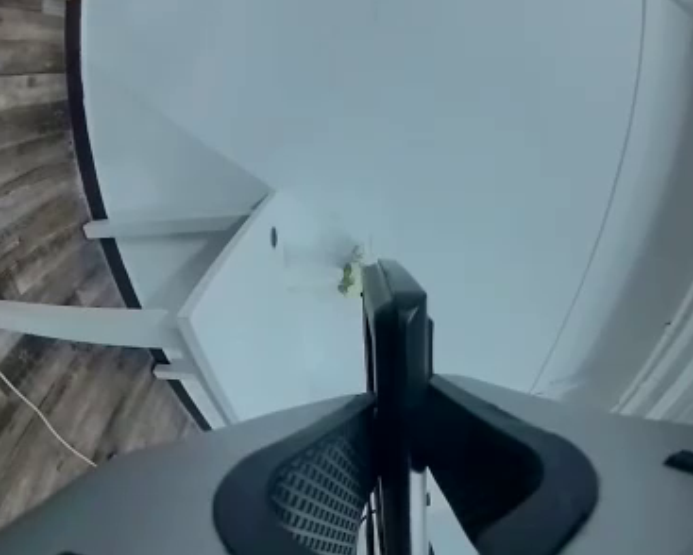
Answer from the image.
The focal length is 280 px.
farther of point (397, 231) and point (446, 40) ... point (397, 231)
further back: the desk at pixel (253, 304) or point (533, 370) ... point (533, 370)
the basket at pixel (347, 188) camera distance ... not in frame
